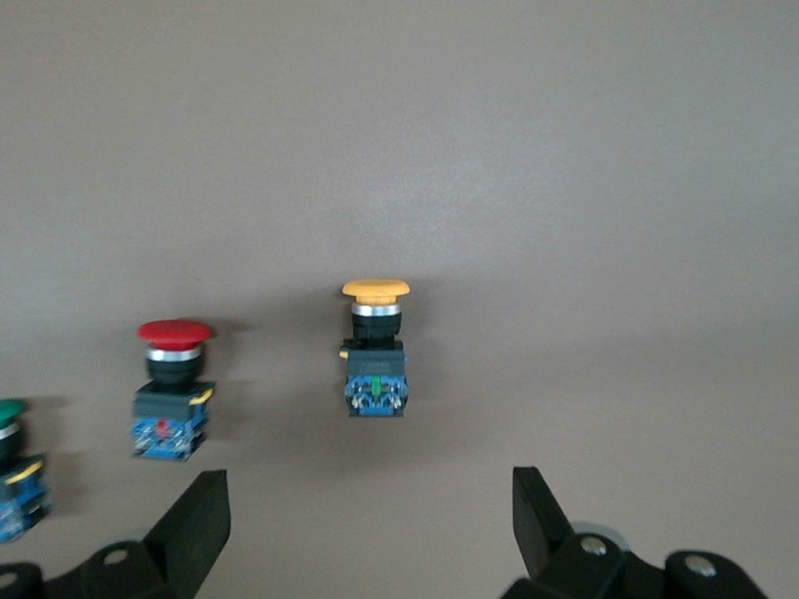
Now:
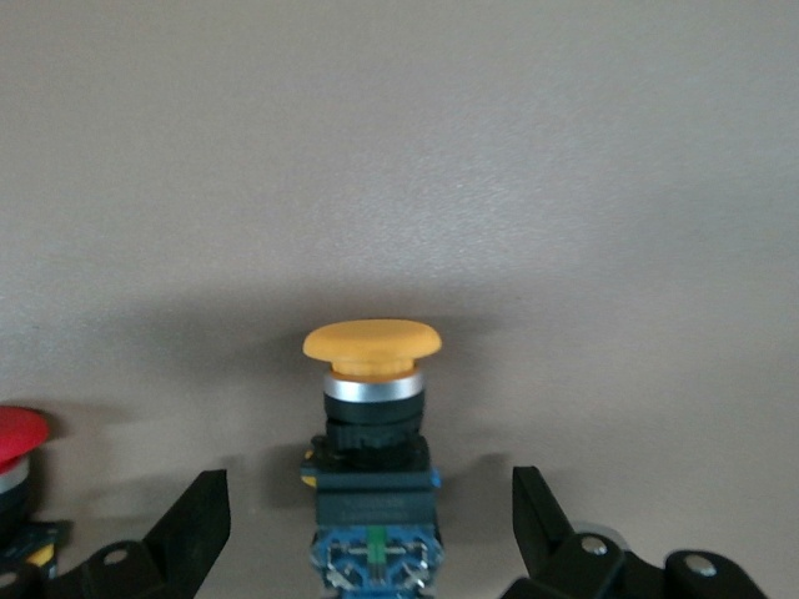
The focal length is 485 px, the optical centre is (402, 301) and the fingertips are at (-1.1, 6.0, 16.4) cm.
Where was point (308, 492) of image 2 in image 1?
[343, 364]
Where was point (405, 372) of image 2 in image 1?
[392, 302]
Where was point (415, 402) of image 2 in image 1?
[396, 318]
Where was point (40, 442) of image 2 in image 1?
[206, 337]
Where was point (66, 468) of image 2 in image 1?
[214, 353]
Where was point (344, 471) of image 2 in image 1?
[361, 349]
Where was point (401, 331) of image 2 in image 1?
[391, 282]
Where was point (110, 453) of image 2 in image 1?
[237, 346]
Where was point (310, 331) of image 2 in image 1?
[344, 282]
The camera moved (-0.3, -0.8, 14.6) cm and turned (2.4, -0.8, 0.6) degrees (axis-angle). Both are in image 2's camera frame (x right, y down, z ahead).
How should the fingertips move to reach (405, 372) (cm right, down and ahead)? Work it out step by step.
In image 1: (392, 302)
Lens distortion: small
Without the rotation = (392, 302) rotated by (-2.4, 0.8, -0.6) degrees = (399, 322)
Shift in y = 322 - 372 = -50 px
Pixels from centre = 322 - 301 = 21 px
Depth = (focal length * move down - pixels from centre * move ahead) / shift = (485 * (-0.8) - 21 * 14.6) / (-50) = (-388 - 306.6) / (-50) = -694.6 / (-50) = 13.9 cm
Right of the camera = (x - centre x) * depth / focal length = (405 - 402) * 13.9 / 485 = 0.1 cm
Down from the camera = (y - centre y) * depth / focal length = (372 - 301) * 13.9 / 485 = 2.0 cm
From the fingertips = (right, down, depth) - fingertips = (0.1, 2.0, 13.9) - (-1.1, 6.0, 16.4) = (1.2, -4.0, -2.5) cm
Would the fingertips close on that exact spot? no
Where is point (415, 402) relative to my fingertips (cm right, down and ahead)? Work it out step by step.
In image 1: (396, 318)
Lens distortion: small
Without the rotation = (396, 318) rotated by (-2.4, 0.8, -0.6) degrees = (403, 338)
Shift in y = 338 - 402 = -64 px
Pixels from centre = 338 - 301 = 37 px
Depth = (focal length * move down - pixels from centre * move ahead) / shift = (485 * (-0.8) - 37 * 14.6) / (-64) = (-388 - 540.2) / (-64) = -928.2 / (-64) = 14.5 cm
Right of the camera = (x - centre x) * depth / focal length = (415 - 402) * 14.5 / 485 = 0.4 cm
Down from the camera = (y - centre y) * depth / focal length = (402 - 301) * 14.5 / 485 = 3.0 cm
From the fingertips = (right, down, depth) - fingertips = (0.4, 3.0, 14.5) - (-1.1, 6.0, 16.4) = (1.5, -3.0, -1.9) cm
Would the fingertips close on that exact spot? no
